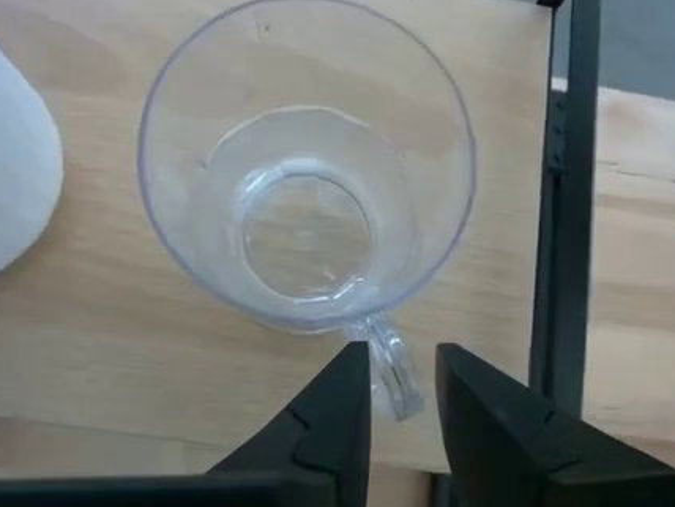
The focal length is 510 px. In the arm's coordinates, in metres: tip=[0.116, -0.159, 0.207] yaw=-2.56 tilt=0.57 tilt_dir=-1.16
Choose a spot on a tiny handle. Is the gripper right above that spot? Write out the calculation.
Tiny handle: at (398, 401)
Going straight down, the gripper lands at: (374, 373)
Error right in the picture ≈ 0.009 m
Error up in the picture ≈ -0.010 m
Picture right, in the arm's axes = (cos(yaw), sin(yaw)) = (cos(-2.56), sin(-2.56)) = (-0.836, -0.549)
Picture up, in the arm's axes = (-sin(yaw), cos(yaw)) = (0.549, -0.836)
Move = error right × picture right + error up × picture up = 0.009 × (-0.836, -0.549) + (-0.010) × (0.549, -0.836) = (-0.013, 0.003) m
Goal = tip + move = (0.116, -0.159) + (-0.013, 0.003) = (0.103, -0.156) m
Length of the move = √((-0.013)² + 0.003²) = 0.013 m
Lined up (within 0.02 m)? 0.013 < 0.02, so yes
